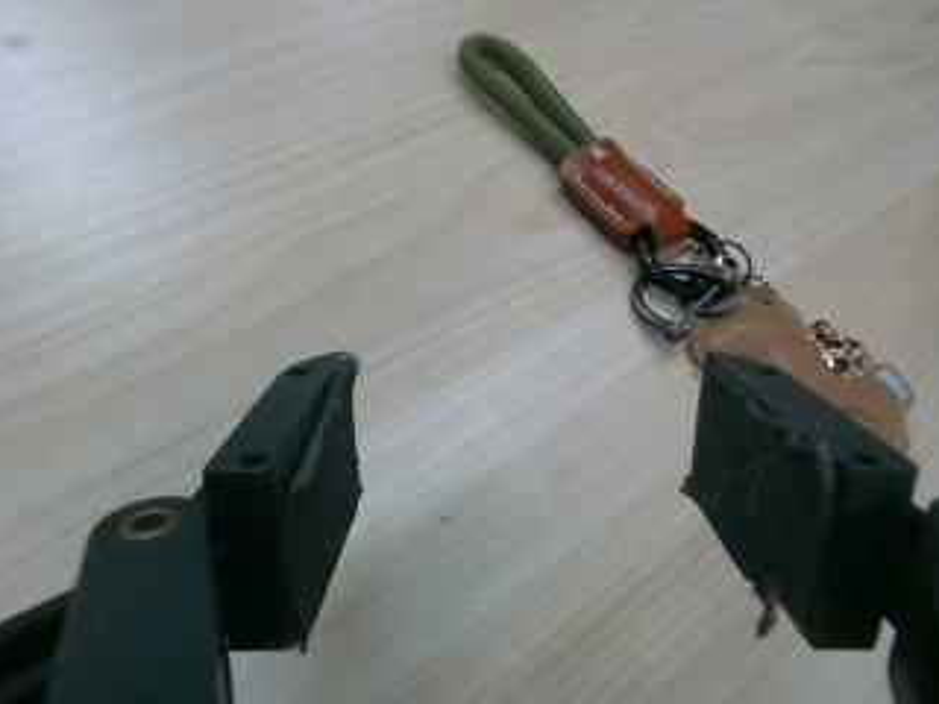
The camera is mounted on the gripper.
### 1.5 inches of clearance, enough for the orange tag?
yes

